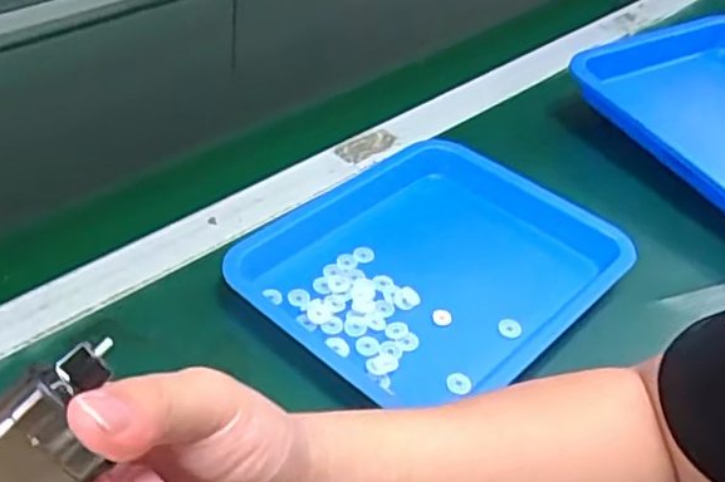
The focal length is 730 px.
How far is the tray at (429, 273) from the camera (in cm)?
58.8
